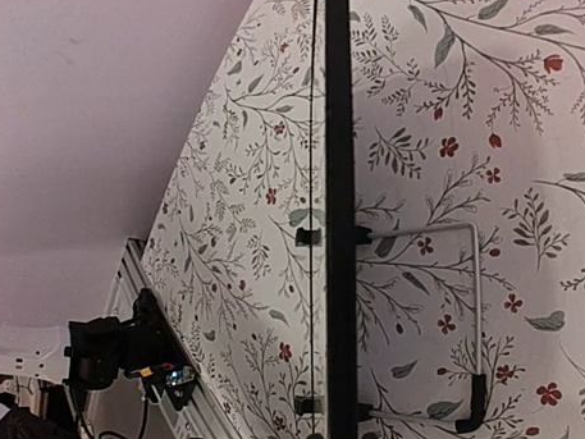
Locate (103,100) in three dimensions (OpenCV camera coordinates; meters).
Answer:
(-0.283, -0.175, 0.593)

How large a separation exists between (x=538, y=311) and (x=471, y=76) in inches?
7.36

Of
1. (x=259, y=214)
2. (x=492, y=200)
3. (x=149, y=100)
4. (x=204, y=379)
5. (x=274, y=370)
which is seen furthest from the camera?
(x=149, y=100)

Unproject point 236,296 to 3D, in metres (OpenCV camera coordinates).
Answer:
(-0.065, 0.087, 0.490)

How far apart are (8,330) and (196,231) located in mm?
283

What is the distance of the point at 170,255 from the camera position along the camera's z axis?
61.9 cm

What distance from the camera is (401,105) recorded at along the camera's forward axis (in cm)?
35.9

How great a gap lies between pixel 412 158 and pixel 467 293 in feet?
0.390

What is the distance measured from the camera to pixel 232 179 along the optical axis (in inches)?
20.71

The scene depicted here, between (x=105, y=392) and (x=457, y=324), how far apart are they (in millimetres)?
741

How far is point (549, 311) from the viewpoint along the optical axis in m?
0.247

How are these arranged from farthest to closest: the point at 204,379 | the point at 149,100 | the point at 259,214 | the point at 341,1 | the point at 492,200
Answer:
the point at 149,100 → the point at 204,379 → the point at 259,214 → the point at 492,200 → the point at 341,1

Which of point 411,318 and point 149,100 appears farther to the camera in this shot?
point 149,100

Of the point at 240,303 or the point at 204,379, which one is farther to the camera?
the point at 204,379

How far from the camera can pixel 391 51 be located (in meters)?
0.375

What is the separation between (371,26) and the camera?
1.304 feet

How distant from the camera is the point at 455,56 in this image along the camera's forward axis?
325mm

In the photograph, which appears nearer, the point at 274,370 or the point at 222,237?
the point at 274,370

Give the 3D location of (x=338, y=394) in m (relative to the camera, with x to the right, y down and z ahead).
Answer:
(0.008, 0.034, 0.079)

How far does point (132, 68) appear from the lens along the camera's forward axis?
0.588 metres

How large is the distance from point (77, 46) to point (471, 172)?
1.741 feet

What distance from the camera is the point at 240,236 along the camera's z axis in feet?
1.640

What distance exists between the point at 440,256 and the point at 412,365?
8.8 cm
